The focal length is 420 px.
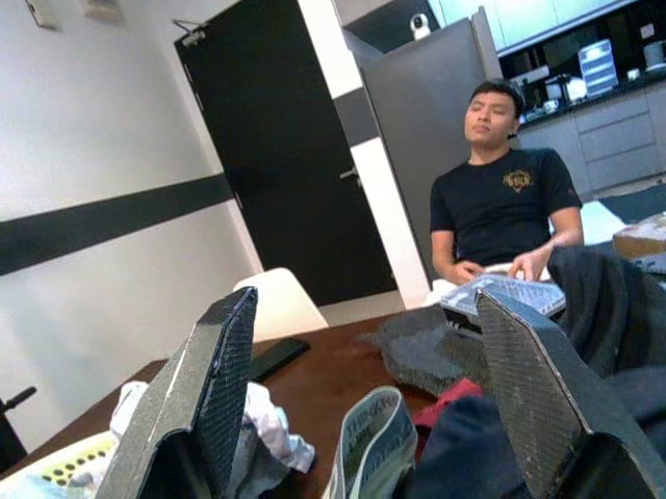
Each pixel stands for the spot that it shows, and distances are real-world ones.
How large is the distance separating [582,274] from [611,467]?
18.8cm

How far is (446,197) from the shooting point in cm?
134.9

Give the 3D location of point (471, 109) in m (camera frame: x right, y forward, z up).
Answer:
(0.424, 1.292, 0.411)

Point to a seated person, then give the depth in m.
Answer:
(504,214), 1.228 m

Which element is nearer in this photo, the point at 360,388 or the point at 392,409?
the point at 392,409

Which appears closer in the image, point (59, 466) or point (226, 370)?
point (226, 370)

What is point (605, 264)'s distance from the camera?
226 millimetres

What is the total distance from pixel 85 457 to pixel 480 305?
0.501 metres

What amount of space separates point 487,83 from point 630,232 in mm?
711

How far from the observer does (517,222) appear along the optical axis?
3.984 ft

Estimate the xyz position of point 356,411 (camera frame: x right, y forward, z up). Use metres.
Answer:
(0.014, 0.254, -0.101)

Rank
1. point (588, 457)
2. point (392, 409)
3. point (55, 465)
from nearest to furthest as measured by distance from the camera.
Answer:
point (588, 457) → point (392, 409) → point (55, 465)

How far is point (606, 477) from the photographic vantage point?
67 mm

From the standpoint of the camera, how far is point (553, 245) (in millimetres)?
1079

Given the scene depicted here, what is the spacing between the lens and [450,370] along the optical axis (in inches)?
18.94

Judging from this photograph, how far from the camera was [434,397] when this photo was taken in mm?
479

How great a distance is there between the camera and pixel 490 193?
1.249 metres

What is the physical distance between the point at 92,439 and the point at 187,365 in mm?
491
